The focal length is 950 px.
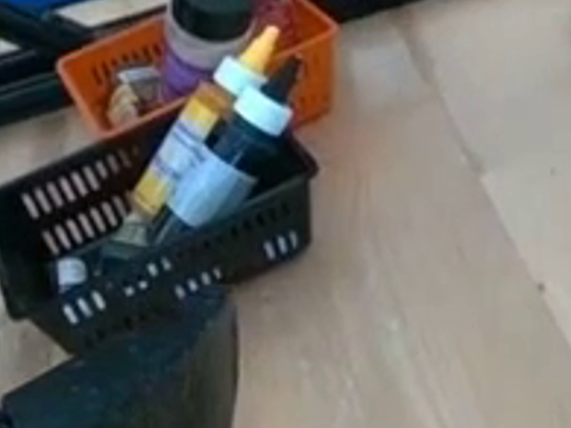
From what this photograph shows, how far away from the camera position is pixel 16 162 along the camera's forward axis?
65.9cm

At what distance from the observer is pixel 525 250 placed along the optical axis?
460 mm

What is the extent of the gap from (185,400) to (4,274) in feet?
1.32

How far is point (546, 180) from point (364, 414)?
0.17 meters

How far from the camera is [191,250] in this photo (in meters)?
0.47

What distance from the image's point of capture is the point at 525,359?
41.1cm

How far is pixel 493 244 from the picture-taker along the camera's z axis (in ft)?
1.54

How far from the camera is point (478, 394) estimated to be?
15.94 inches

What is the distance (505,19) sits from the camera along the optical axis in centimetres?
62.8

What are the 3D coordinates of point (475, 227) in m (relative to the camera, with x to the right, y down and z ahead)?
(0.099, 0.007, 0.483)

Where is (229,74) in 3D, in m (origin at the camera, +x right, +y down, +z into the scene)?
(-0.027, -0.072, 0.496)

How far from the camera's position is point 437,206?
50.4cm

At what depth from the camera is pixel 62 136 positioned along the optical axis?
66.9 cm

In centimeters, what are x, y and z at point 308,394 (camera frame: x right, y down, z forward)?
(1.2, 8.0, 43.4)
